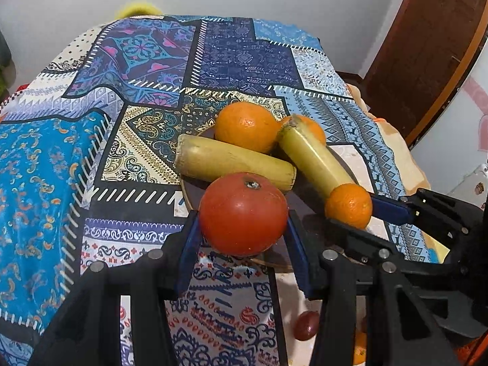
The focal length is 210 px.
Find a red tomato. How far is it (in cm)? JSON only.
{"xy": [242, 210], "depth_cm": 9.3}
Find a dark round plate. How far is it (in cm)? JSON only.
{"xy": [304, 199], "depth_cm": 20.7}
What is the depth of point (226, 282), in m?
0.146
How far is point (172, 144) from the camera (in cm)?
22.3
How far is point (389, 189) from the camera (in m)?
0.247
